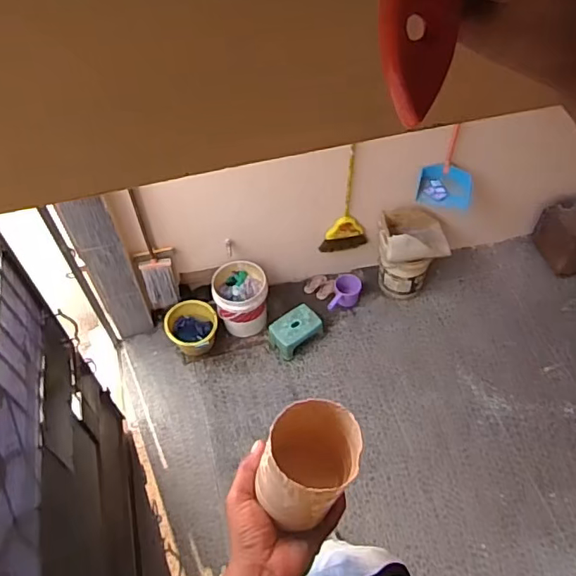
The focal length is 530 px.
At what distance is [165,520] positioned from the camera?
2412 mm

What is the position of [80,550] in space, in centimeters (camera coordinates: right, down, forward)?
(-64.8, 81.9, 164.5)

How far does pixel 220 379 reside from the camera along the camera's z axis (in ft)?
9.251

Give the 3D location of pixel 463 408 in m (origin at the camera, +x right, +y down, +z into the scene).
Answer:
(0.891, 0.613, 2.673)

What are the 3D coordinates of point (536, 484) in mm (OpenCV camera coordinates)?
(1157, 918, 2456)

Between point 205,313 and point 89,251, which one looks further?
point 205,313

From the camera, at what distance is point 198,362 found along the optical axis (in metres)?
2.856

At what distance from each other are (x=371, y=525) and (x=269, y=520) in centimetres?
205.2

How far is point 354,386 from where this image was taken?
2.800 m

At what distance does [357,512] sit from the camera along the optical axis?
240.5 cm

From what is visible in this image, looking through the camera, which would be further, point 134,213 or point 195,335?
point 195,335

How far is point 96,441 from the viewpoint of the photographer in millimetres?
2127

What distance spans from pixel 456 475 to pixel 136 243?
1.907 metres

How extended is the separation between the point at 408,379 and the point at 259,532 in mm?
2378

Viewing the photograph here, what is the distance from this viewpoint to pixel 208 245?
2.881 metres

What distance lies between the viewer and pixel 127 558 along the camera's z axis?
2112mm

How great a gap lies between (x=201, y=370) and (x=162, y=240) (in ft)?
2.393

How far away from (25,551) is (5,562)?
102mm

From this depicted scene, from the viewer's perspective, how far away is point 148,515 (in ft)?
7.835

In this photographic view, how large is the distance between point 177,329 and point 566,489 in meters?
2.069

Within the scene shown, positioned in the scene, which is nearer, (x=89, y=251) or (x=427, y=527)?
(x=427, y=527)
